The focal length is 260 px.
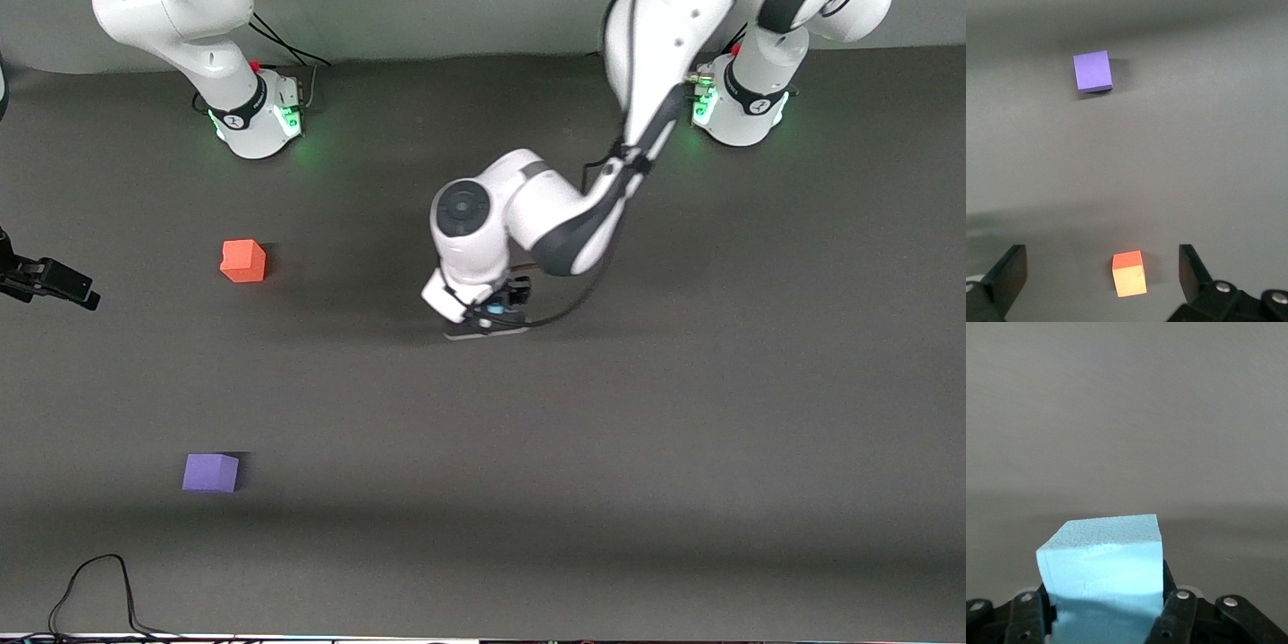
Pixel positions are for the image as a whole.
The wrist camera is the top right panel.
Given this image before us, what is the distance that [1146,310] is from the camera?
59.7 centimetres

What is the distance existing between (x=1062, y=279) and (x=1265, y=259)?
45.5cm

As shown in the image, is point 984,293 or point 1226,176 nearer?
point 984,293

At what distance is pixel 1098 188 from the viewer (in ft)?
1.810

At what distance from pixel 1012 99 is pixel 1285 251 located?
66.5 centimetres

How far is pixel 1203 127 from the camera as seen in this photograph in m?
0.533

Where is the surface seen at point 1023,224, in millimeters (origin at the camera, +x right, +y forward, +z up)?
(-229, 564, -141)

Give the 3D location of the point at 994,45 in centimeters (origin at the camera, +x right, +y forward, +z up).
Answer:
(-26.7, 50.7, 23.3)

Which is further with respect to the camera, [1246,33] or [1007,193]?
[1007,193]

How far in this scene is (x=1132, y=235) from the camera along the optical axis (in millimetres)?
568

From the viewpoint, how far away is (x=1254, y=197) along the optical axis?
0.555 metres

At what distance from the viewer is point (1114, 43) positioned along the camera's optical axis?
0.508 m

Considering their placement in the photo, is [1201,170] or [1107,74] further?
[1201,170]

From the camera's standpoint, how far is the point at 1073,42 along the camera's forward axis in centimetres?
50.7

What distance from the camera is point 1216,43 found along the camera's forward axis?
50.9 cm

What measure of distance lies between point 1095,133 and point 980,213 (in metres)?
0.314

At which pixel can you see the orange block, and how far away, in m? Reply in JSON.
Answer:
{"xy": [1127, 271], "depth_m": 0.517}

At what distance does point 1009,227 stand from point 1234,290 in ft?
1.842
